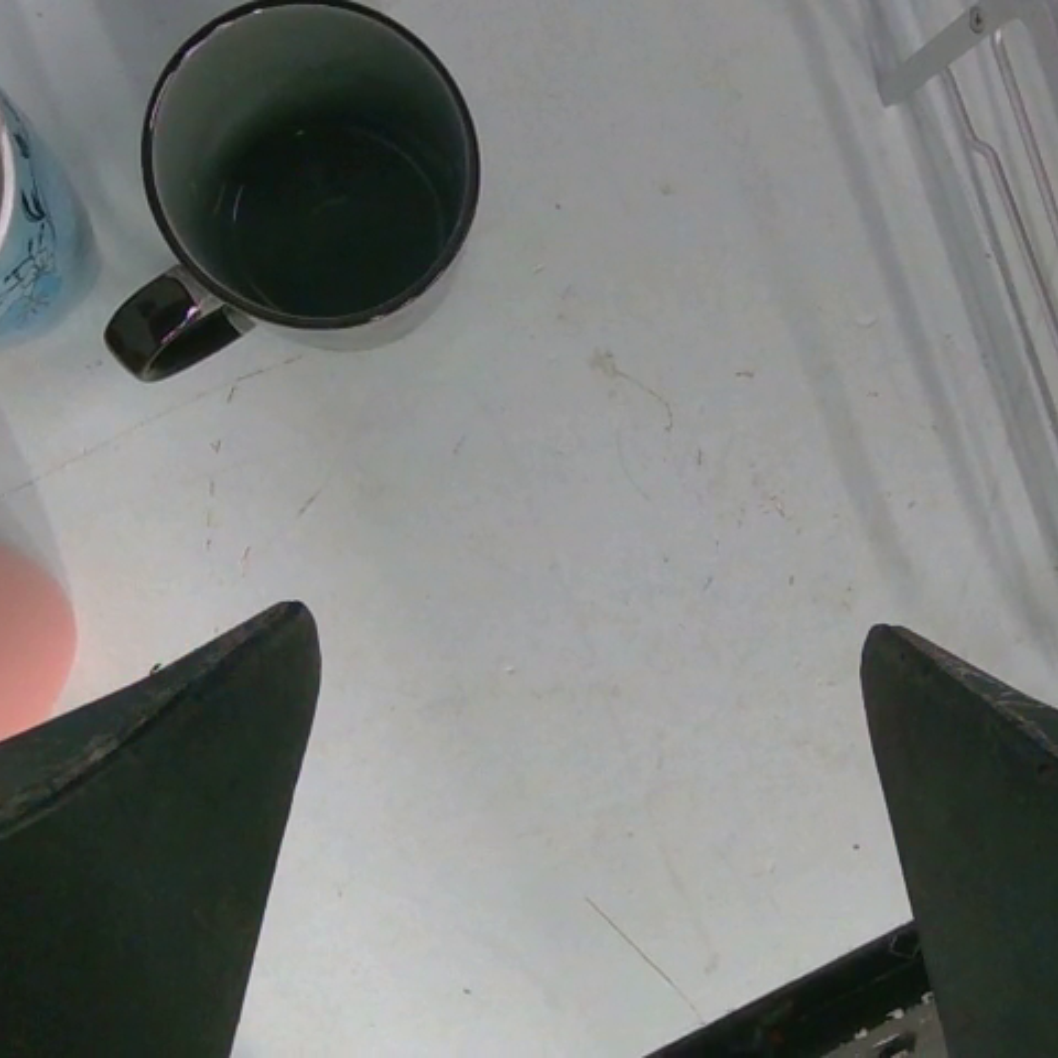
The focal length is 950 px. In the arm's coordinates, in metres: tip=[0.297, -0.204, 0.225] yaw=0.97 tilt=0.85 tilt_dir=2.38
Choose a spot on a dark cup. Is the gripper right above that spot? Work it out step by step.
Dark cup: at (307, 131)
Spot straight below the gripper: (490, 557)
Offset right in the image ≈ -0.063 m
Offset up in the image ≈ 0.151 m
Image right, in the arm's axes = (cos(yaw), sin(yaw)) = (cos(0.97), sin(0.97)) = (0.565, 0.825)
Image up, in the arm's axes = (-sin(yaw), cos(yaw)) = (-0.825, 0.565)
Move = offset right × image right + offset up × image up = -0.063 × (0.565, 0.825) + 0.151 × (-0.825, 0.565) = (-0.160, 0.033) m
Goal = tip + move = (0.297, -0.204) + (-0.160, 0.033) = (0.137, -0.171) m
Distance to move = √((-0.160)² + 0.033²) = 0.163 m
Lined up (within 0.02 m)? 0.163 ≥ 0.02, so no
